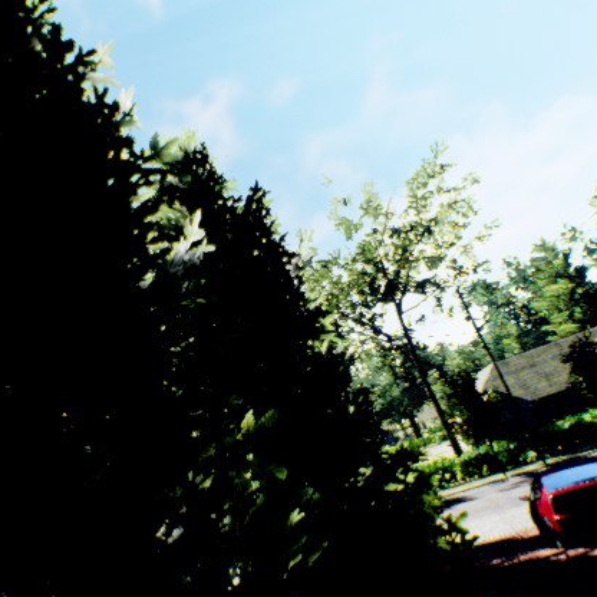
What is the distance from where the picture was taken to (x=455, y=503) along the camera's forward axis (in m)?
26.6

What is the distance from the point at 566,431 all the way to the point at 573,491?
81.6ft

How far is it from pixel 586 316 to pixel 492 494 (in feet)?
187

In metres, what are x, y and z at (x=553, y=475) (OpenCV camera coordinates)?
(6.06, 4.34, 11.73)

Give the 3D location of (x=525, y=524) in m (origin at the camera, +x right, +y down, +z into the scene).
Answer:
(8.49, 8.67, 18.17)

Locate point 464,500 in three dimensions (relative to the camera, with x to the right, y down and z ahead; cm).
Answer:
(913, 1147, 2661)

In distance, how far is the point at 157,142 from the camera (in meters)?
3.85

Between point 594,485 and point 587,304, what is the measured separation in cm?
7226

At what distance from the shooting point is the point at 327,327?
30.5ft

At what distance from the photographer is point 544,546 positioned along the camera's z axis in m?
12.1

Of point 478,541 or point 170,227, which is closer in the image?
point 170,227

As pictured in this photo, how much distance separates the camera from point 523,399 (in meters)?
41.0

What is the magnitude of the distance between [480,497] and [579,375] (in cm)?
979

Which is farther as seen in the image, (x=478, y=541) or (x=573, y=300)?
(x=573, y=300)

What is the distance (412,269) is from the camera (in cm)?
3926

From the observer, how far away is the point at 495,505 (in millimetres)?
22758

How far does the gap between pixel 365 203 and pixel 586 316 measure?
182 ft

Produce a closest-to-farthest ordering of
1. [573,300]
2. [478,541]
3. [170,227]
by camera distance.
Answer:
[170,227], [478,541], [573,300]

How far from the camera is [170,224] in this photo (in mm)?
8435

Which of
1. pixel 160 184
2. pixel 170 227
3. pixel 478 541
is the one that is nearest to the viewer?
pixel 170 227

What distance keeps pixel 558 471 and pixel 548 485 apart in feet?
2.04

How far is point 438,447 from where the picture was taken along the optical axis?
251 ft
